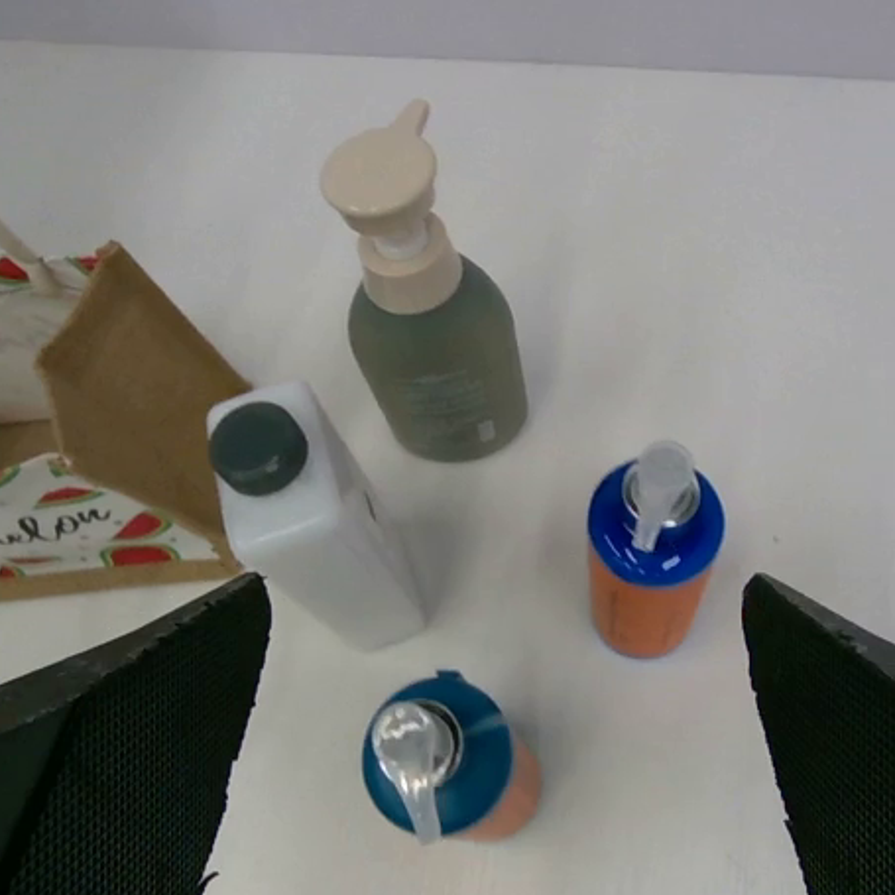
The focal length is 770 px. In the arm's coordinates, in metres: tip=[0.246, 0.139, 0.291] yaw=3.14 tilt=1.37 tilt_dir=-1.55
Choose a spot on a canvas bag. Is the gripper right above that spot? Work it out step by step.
Canvas bag: at (52, 378)
Spot straight below the gripper: (568, 779)
Offset right in the image ≈ -0.226 m
Offset up in the image ≈ 0.155 m
Image right, in the arm's axes = (cos(yaw), sin(yaw)) = (cos(3.14), sin(3.14)) = (-1.000, 0.002)
Image up, in the arm's axes = (-sin(yaw), cos(yaw)) = (-0.002, -1.000)
Move = offset right × image right + offset up × image up = -0.226 × (-1.000, 0.002) + 0.155 × (-0.002, -1.000) = (0.226, -0.155) m
New position = tip + move = (0.246, 0.139) + (0.226, -0.155) = (0.472, -0.016) m
Length of the move = √(0.226² + (-0.155)²) = 0.274 m
Lined up (within 0.02 m)? 0.274 ≥ 0.02, so no
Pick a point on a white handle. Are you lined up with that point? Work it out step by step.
White handle: at (52, 284)
Spot straight below the gripper: (568, 779)
Offset right in the image ≈ -0.256 m
Offset up in the image ≈ 0.226 m
Image right, in the arm's axes = (cos(yaw), sin(yaw)) = (cos(3.14), sin(3.14)) = (-1.000, 0.002)
Image up, in the arm's axes = (-sin(yaw), cos(yaw)) = (-0.002, -1.000)
Move = offset right × image right + offset up × image up = -0.256 × (-1.000, 0.002) + 0.226 × (-0.002, -1.000) = (0.256, -0.227) m
New position = tip + move = (0.246, 0.139) + (0.256, -0.227) = (0.502, -0.088) m
Length of the move = √(0.256² + (-0.227)²) = 0.342 m
Lined up (within 0.02 m)? 0.342 ≥ 0.02, so no
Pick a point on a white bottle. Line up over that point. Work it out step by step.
White bottle: at (309, 526)
Spot straight below the gripper: (568, 779)
Offset right in the image ≈ -0.090 m
Offset up in the image ≈ 0.072 m
Image right, in the arm's axes = (cos(yaw), sin(yaw)) = (cos(3.14), sin(3.14)) = (-1.000, 0.002)
Image up, in the arm's axes = (-sin(yaw), cos(yaw)) = (-0.002, -1.000)
Move = offset right × image right + offset up × image up = -0.090 × (-1.000, 0.002) + 0.072 × (-0.002, -1.000) = (0.090, -0.072) m
New position = tip + move = (0.246, 0.139) + (0.090, -0.072) = (0.336, 0.067) m
Length of the move = √(0.090² + (-0.072)²) = 0.115 m
Already lined up (within 0.02 m)? 0.115 ≥ 0.02, so no
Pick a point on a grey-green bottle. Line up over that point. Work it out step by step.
Grey-green bottle: at (431, 319)
Spot straight below the gripper: (568, 779)
Offset right in the image ≈ -0.053 m
Offset up in the image ≈ 0.188 m
Image right, in the arm's axes = (cos(yaw), sin(yaw)) = (cos(3.14), sin(3.14)) = (-1.000, 0.002)
Image up, in the arm's axes = (-sin(yaw), cos(yaw)) = (-0.002, -1.000)
Move = offset right × image right + offset up × image up = -0.053 × (-1.000, 0.002) + 0.188 × (-0.002, -1.000) = (0.053, -0.188) m
New position = tip + move = (0.246, 0.139) + (0.053, -0.188) = (0.299, -0.049) m
Length of the move = √(0.053² + (-0.188)²) = 0.195 m
Already lined up (within 0.02 m)? 0.195 ≥ 0.02, so no
